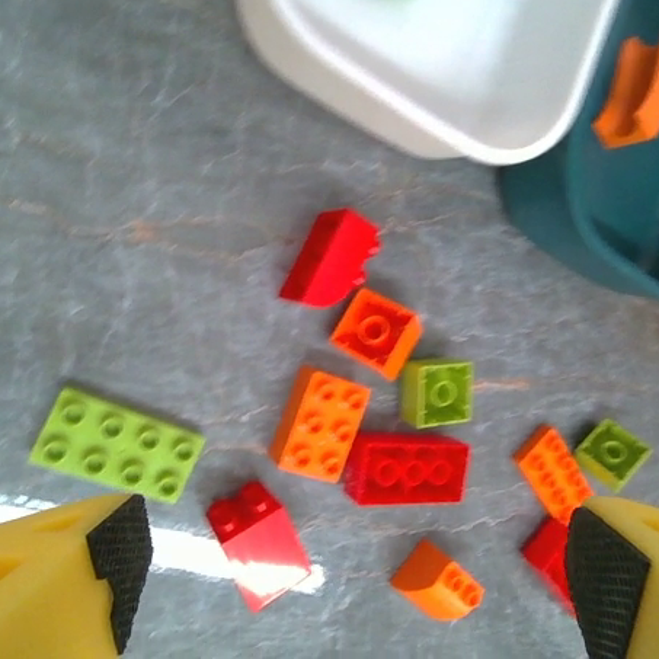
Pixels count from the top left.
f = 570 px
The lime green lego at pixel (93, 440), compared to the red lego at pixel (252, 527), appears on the left side in the image.
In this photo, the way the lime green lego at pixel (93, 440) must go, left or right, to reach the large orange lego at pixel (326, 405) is right.
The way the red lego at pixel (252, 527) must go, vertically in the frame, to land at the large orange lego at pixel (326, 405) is up.
